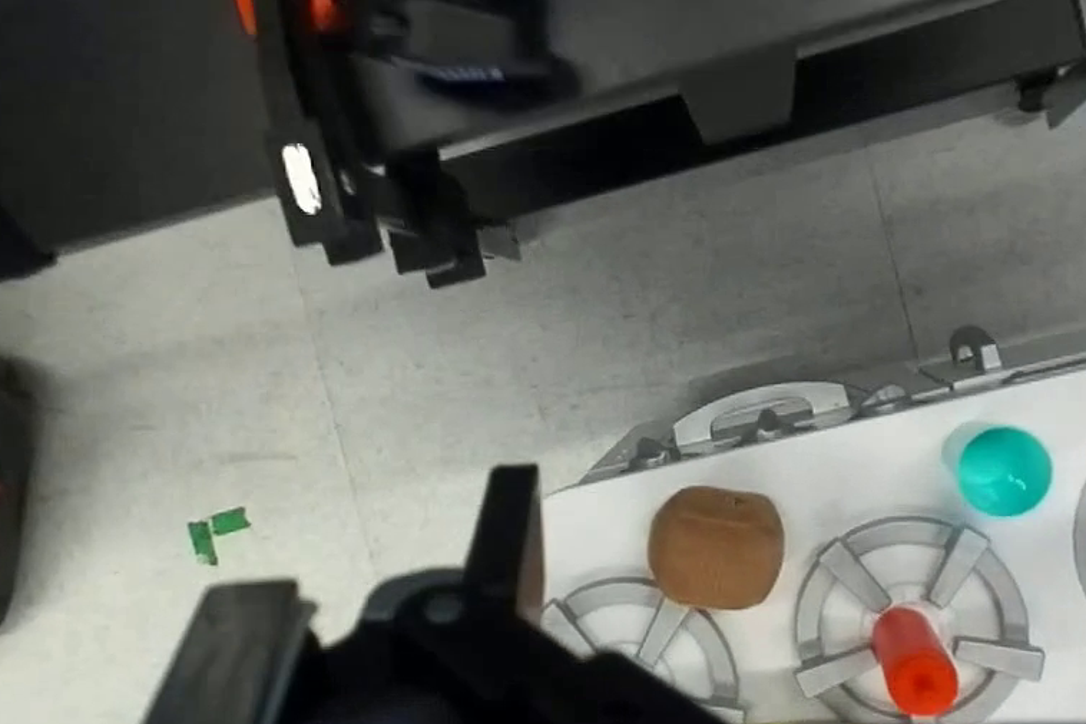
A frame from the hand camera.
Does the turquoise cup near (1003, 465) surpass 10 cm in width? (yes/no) no
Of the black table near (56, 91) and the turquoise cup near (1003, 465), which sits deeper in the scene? the turquoise cup
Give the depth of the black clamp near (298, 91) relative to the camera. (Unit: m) 0.309 m from the camera.
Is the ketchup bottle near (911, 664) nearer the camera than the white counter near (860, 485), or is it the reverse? the ketchup bottle
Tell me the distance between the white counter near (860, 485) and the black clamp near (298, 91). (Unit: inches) That's roughly 16.3 in.
